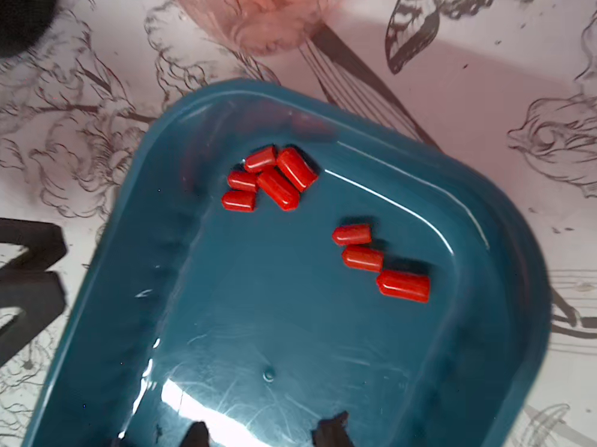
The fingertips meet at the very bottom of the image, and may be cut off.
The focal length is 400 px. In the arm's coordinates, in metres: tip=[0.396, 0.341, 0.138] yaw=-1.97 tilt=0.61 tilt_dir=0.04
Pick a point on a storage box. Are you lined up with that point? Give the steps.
Storage box: pixel (260, 324)
Going straight down, the gripper lands at: (331, 339)
Offset right in the picture ≈ -0.038 m
Offset up in the picture ≈ 0.005 m
Picture right, in the arm's axes = (cos(yaw), sin(yaw)) = (cos(-1.97), sin(-1.97)) = (-0.389, -0.921)
Picture up, in the arm's axes = (-sin(yaw), cos(yaw)) = (0.921, -0.389)
Move = offset right * picture right + offset up * picture up = -0.038 * (-0.389, -0.921) + 0.005 * (0.921, -0.389) = (0.019, 0.033) m
Target = tip + move = (0.396, 0.341) + (0.019, 0.033) = (0.415, 0.374) m
Length of the move = sqrt(0.019^2 + 0.033^2) = 0.038 m
Lined up (within 0.02 m)? 0.038 >= 0.02, so no
